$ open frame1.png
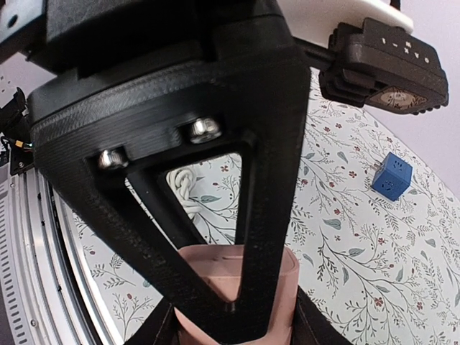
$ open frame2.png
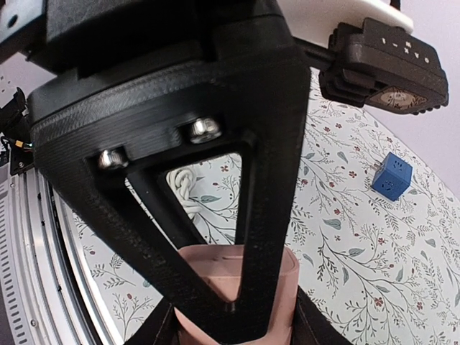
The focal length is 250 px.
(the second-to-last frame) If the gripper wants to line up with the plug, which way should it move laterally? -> right
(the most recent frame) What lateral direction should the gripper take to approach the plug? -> right
